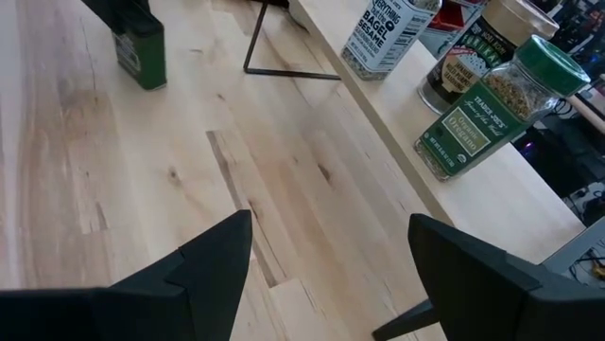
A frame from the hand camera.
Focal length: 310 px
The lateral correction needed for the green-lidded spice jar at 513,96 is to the right.
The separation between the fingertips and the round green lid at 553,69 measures 17.3 centimetres.
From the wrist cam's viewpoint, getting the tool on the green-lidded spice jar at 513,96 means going up.
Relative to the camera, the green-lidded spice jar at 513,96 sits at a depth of 19.6 centimetres.
